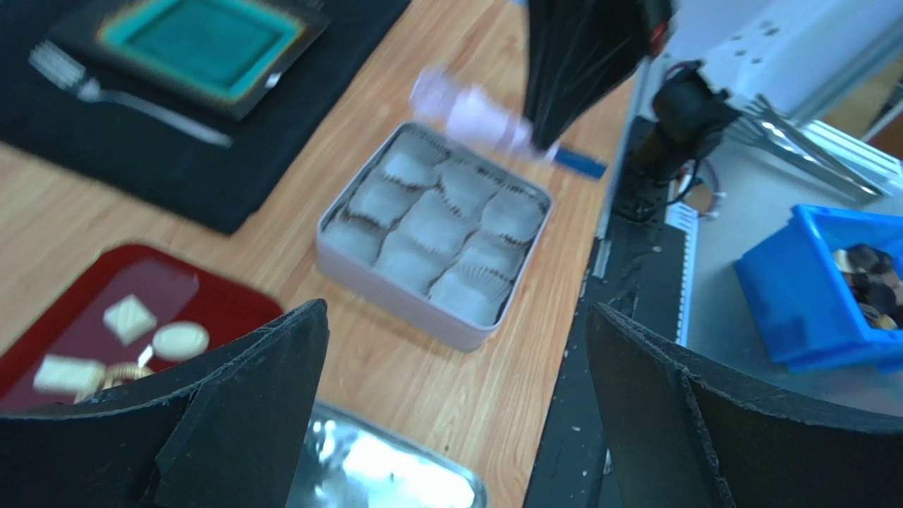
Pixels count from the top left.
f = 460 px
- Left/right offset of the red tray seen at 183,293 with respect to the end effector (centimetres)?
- Left by 23.4 centimetres.
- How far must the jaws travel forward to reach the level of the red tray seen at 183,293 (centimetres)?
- 14.2 centimetres.
